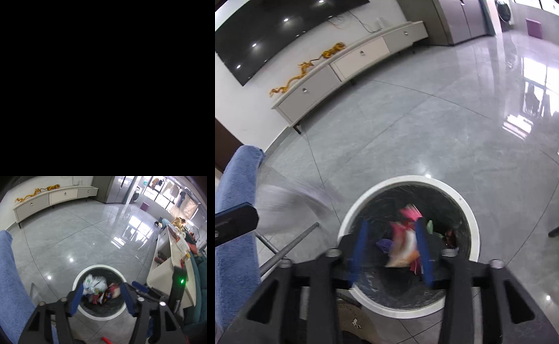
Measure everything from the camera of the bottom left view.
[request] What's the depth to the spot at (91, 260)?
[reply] roughly 67.7 cm
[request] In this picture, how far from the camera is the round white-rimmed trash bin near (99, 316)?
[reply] roughly 27.0 cm
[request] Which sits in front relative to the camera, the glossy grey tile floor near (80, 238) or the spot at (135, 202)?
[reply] the glossy grey tile floor near (80, 238)
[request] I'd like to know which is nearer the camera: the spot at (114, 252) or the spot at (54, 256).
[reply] the spot at (54, 256)
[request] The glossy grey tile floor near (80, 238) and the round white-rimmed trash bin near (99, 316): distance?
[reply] roughly 72.6 cm
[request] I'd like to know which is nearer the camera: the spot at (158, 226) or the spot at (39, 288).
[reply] the spot at (39, 288)
